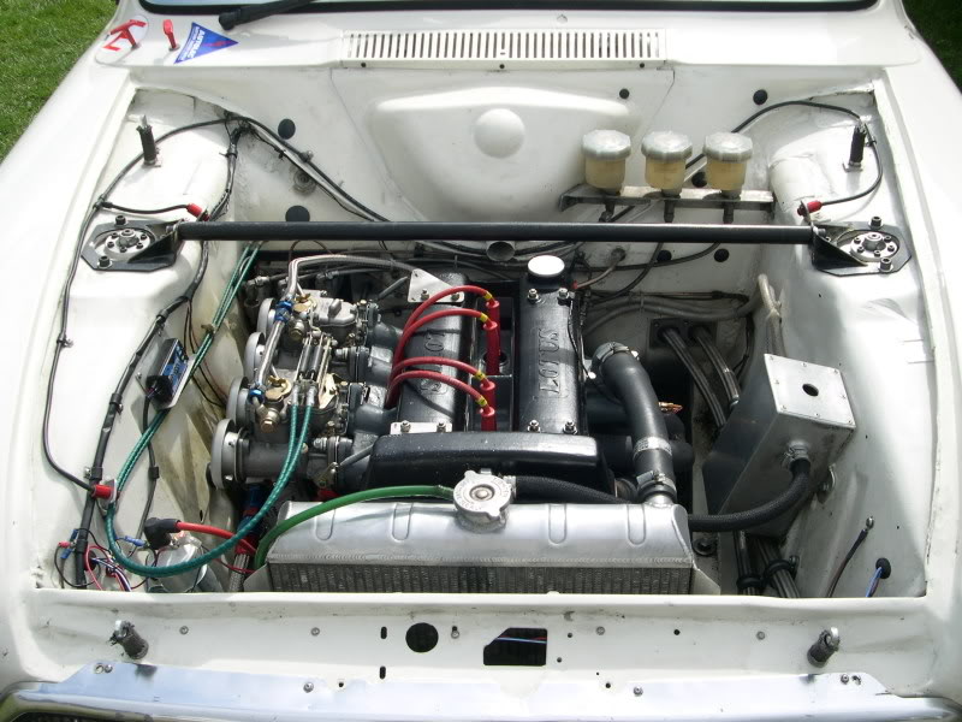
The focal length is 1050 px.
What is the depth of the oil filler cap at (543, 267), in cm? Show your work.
Endpoints: (526, 267), (565, 267)
Actual size: about 5.4 cm
Apparent size = 565 - 526 = 39 px
Distance from the camera = focal length * actual size / apparent size = 1050 * 5.4 / 39 = 145.4 cm
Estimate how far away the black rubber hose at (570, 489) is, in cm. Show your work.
Endpoints: (515, 491), (625, 500)
Actual size: about 11.7 cm
Apparent size = sqrt((625 - 515)^2 + (500 - 491)^2) = 110 px
Distance from the camera = focal length * actual size / apparent size = 1050 * 11.7 / 110 = 111.7 cm
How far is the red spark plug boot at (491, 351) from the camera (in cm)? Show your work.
Endpoints: (491, 319), (493, 375)
Actual size: about 8.0 cm
Apparent size = sqrt((493 - 491)^2 + (375 - 319)^2) = 56 px
Distance from the camera = focal length * actual size / apparent size = 1050 * 8.0 / 56 = 150.0 cm
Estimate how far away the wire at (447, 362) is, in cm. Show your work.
Endpoints: (393, 365), (483, 370)
Actual size: about 11.9 cm
Apparent size = sqrt((483 - 393)^2 + (370 - 365)^2) = 90 px
Distance from the camera = focal length * actual size / apparent size = 1050 * 11.9 / 90 = 138.8 cm
